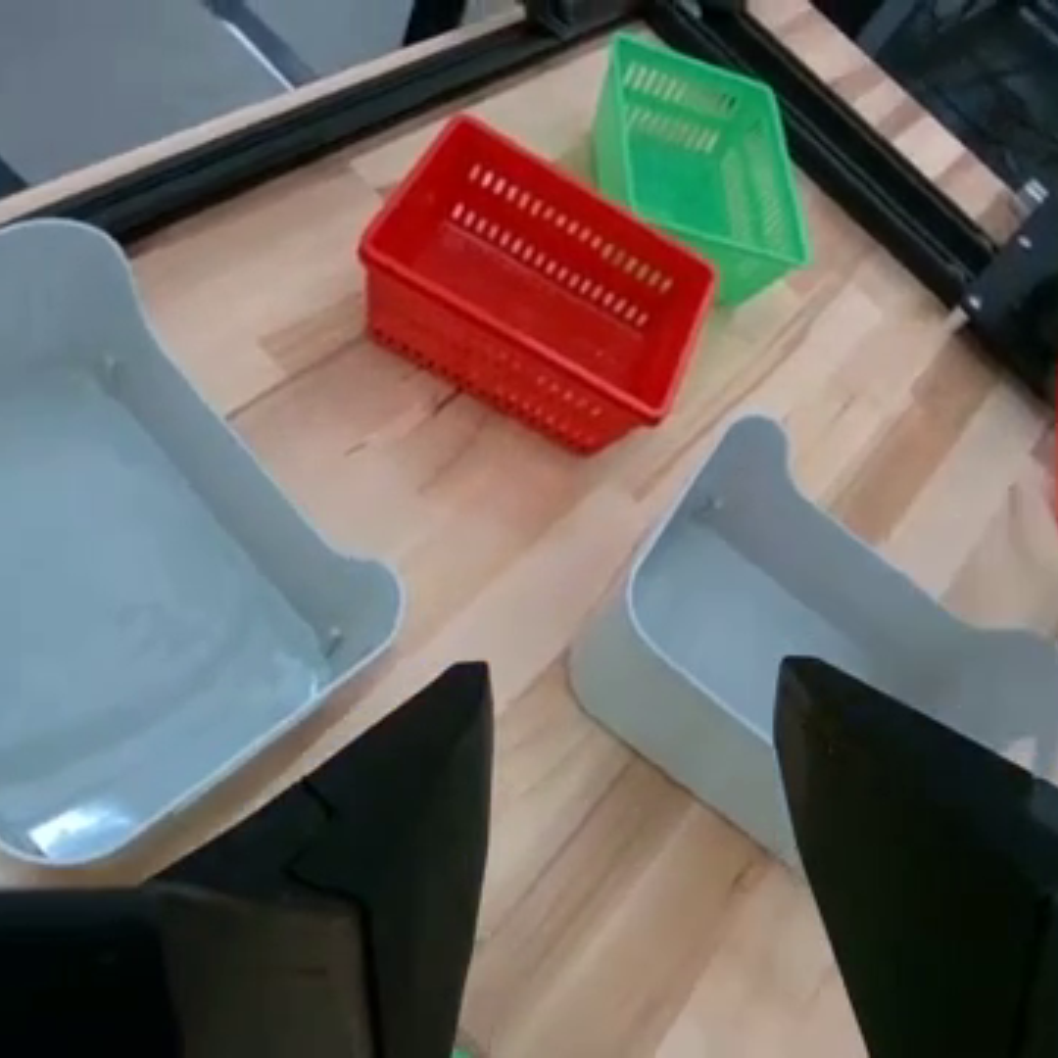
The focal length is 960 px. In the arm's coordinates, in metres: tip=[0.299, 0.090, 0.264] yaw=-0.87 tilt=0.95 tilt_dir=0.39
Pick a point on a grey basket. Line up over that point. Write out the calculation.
Grey basket: pixel (98, 615)
Spot straight below the gripper: (266, 969)
Offset right in the picture ≈ -0.080 m
Offset up in the picture ≈ 0.116 m
Picture right, in the arm's axes = (cos(yaw), sin(yaw)) = (cos(-0.87), sin(-0.87)) = (0.645, -0.764)
Picture up, in the arm's axes = (-sin(yaw), cos(yaw)) = (0.764, 0.645)
Move = offset right × picture right + offset up × picture up = -0.080 × (0.645, -0.764) + 0.116 × (0.764, 0.645) = (0.037, 0.136) m
New position = tip + move = (0.299, 0.090) + (0.037, 0.136) = (0.336, 0.226) m
Length of the move = √(0.037² + 0.136²) = 0.141 m
Lined up already (within 0.02 m)? 0.141 ≥ 0.02, so no
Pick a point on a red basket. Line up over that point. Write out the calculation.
Red basket: pixel (533, 295)
Spot straight below the gripper: (266, 969)
Offset right in the picture ≈ 0.085 m
Offset up in the picture ≈ 0.329 m
Picture right, in the arm's axes = (cos(yaw), sin(yaw)) = (cos(-0.87), sin(-0.87)) = (0.645, -0.764)
Picture up, in the arm's axes = (-sin(yaw), cos(yaw)) = (0.764, 0.645)
Move = offset right × picture right + offset up × picture up = 0.085 × (0.645, -0.764) + 0.329 × (0.764, 0.645) = (0.306, 0.147) m
New position = tip + move = (0.299, 0.090) + (0.306, 0.147) = (0.605, 0.237) m
Length of the move = √(0.306² + 0.147²) = 0.339 m
Lined up already (within 0.02 m)? 0.339 ≥ 0.02, so no
